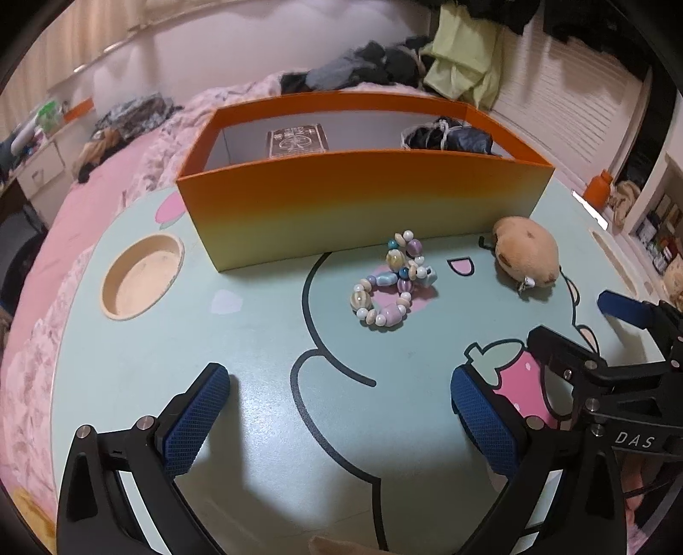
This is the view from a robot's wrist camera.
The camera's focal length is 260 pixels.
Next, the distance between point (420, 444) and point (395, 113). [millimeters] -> 253 mm.
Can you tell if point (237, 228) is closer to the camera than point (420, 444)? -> No.
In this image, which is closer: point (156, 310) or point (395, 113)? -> Point (156, 310).
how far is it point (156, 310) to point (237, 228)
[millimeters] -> 75 mm.
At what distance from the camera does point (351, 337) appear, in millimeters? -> 127 mm.
